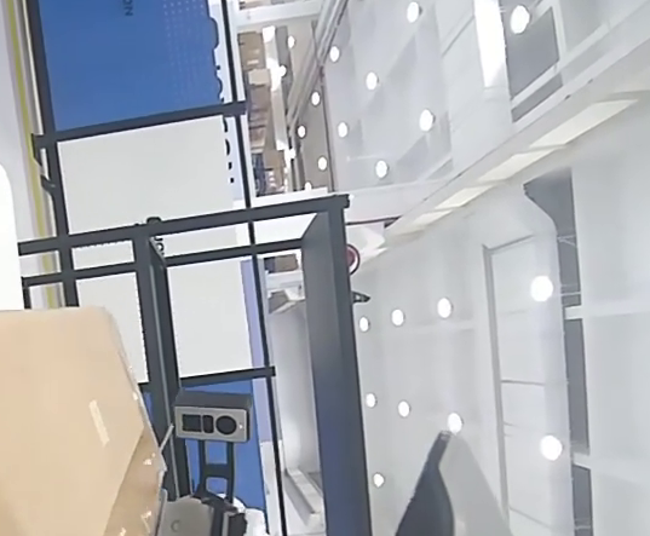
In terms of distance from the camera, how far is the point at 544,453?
528.1 centimetres

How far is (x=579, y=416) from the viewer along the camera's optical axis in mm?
5206

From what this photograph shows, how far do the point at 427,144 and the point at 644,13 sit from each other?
1.73m

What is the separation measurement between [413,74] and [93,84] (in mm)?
3448

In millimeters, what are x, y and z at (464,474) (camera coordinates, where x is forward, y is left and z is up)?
(115, -27, -39)

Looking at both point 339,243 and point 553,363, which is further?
point 553,363

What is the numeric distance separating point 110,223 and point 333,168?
3.22 metres

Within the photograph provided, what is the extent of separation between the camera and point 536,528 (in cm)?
528.5

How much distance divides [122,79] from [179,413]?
2993 millimetres

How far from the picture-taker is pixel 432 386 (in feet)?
20.37

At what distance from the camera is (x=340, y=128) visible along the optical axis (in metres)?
5.99

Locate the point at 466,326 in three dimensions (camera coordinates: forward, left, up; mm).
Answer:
(5952, -1289, -559)

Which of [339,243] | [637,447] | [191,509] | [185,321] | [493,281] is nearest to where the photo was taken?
[191,509]

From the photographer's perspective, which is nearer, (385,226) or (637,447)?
(637,447)

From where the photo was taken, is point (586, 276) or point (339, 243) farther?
point (586, 276)

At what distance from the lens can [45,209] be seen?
2926mm

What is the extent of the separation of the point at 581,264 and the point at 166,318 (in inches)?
178.54

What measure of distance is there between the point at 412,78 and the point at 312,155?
1011 millimetres

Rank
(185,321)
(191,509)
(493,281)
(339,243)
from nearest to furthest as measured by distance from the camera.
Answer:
(191,509), (339,243), (185,321), (493,281)

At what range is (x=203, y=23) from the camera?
3.20 metres

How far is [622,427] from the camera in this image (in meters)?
4.90

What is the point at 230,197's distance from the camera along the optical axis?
311.2 centimetres

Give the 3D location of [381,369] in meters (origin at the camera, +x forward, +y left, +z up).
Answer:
(6.680, -0.632, -1.099)
